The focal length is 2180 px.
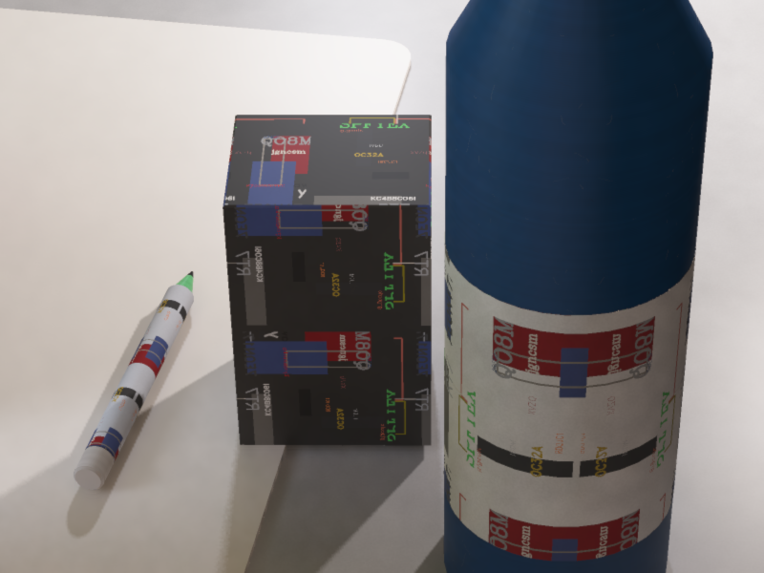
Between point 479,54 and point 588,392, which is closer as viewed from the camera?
point 479,54

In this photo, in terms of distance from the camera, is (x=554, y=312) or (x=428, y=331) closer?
(x=554, y=312)

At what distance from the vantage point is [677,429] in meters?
0.800

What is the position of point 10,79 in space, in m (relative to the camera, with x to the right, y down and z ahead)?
(-0.195, -0.108, 1.139)

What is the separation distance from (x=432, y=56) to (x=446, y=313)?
402 millimetres

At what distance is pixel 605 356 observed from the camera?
742 mm

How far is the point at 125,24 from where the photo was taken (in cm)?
118.2

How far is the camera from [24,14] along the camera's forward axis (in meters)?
1.192

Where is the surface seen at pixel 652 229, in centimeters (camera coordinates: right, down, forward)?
(8.9, -1.9, 71.7)

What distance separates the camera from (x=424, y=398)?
89.0 centimetres

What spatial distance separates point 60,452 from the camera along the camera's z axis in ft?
2.976

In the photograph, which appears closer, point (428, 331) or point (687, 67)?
point (687, 67)

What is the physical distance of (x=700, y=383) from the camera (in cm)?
94.1

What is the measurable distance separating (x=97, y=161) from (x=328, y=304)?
256 millimetres

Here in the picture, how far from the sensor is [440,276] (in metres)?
1.004

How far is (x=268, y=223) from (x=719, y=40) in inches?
16.19

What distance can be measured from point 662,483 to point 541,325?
0.102 metres
